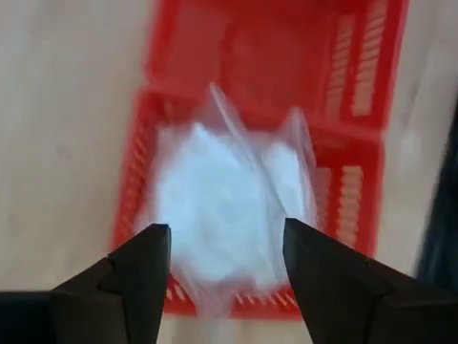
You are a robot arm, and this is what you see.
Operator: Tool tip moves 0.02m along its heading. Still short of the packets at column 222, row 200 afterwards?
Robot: yep
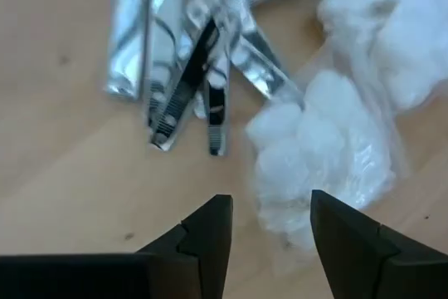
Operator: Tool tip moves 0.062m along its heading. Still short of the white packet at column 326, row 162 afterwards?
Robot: nope
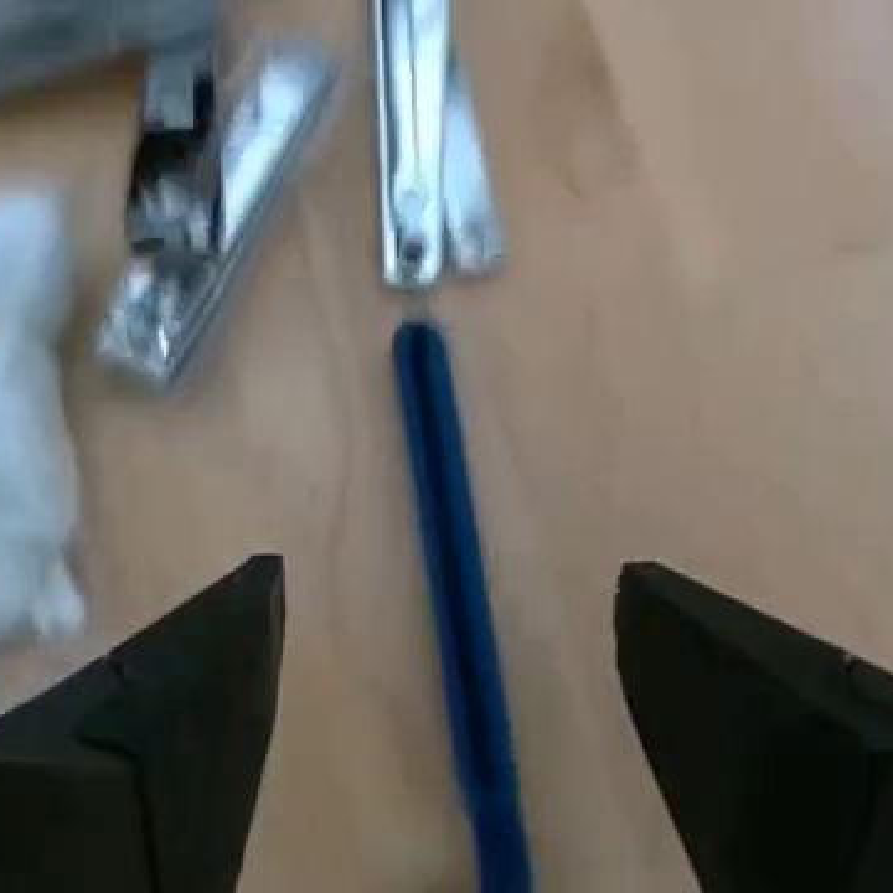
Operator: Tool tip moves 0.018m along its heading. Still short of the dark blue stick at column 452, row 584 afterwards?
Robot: yep
